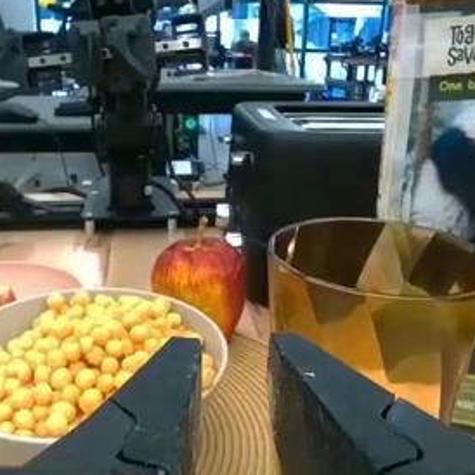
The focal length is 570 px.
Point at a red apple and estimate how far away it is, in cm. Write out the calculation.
Location: (200, 264)
Edge pixels: (168, 248), (243, 297)
Size in the image = sqrt((243 - 168)^2 + (297 - 248)^2) = 90 px
Actual size ≈ 7.3 cm
Distance = focal length * actual size / size in the image = 570 * 7.3 / 90 = 46.2 cm
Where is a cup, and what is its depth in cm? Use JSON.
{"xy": [370, 267], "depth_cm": 27.7}
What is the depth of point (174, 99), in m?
1.189
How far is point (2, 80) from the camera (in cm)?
406.0
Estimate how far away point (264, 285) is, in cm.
53.2
